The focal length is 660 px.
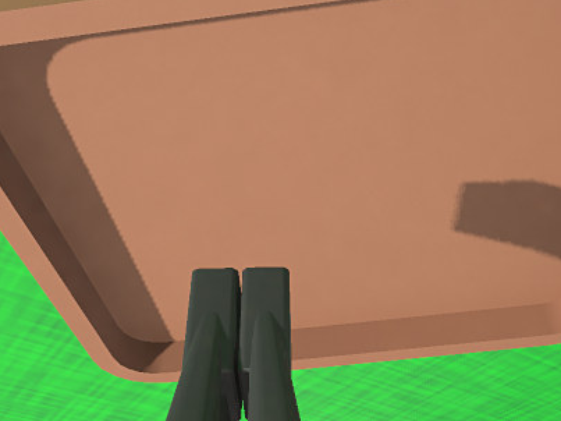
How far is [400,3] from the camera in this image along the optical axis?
13.2 cm

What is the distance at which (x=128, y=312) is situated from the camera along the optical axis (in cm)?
21.3

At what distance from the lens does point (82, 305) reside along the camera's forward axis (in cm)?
19.1

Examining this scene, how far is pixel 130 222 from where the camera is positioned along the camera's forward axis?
18.0 centimetres

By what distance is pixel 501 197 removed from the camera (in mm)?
177

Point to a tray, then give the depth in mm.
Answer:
(354, 117), 154 mm

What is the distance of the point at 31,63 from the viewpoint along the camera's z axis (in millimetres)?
140
